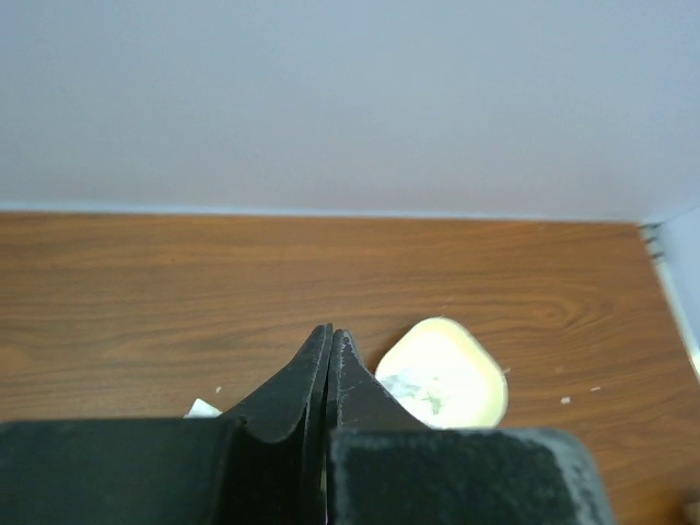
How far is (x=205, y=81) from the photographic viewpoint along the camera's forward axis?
13.49 inches

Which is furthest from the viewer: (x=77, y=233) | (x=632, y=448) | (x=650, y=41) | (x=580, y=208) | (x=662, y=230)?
(x=662, y=230)

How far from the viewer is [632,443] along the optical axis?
0.573 meters

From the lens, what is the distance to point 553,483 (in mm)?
31

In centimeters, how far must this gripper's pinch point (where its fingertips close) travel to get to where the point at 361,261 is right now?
40.5

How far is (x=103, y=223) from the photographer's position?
47.4cm

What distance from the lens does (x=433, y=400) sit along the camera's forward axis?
50.5 centimetres

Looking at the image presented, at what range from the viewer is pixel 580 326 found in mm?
620

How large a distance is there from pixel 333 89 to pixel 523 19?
6.33 inches

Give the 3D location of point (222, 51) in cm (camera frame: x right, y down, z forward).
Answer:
(-10.2, -16.2, 32.0)

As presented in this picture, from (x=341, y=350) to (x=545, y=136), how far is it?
1.475ft

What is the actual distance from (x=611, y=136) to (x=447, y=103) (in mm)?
228

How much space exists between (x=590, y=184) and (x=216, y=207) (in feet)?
1.664

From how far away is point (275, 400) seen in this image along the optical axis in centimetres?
8.4

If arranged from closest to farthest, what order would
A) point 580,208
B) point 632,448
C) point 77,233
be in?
1. point 77,233
2. point 632,448
3. point 580,208

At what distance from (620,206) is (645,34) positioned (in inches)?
14.91

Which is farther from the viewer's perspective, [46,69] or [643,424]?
[643,424]

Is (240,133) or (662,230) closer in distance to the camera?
(240,133)

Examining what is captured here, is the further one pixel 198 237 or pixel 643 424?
pixel 643 424

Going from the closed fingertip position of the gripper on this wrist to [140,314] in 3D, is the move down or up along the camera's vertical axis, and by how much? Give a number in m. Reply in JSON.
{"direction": "down", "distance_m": 0.027}

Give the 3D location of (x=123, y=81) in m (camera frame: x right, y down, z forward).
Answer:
(-0.184, -0.145, 0.332)

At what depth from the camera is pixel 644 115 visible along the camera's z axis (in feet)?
1.517

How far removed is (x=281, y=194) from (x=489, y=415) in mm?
356

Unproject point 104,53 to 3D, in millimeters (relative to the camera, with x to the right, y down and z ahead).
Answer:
(-184, -155, 306)

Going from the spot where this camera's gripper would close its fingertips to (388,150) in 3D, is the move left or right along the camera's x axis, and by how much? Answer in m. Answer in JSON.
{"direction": "right", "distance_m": 0.042}

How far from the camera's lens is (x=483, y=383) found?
51.1 cm

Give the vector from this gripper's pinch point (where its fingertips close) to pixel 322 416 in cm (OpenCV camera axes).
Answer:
(0.1, 0.4, -6.7)
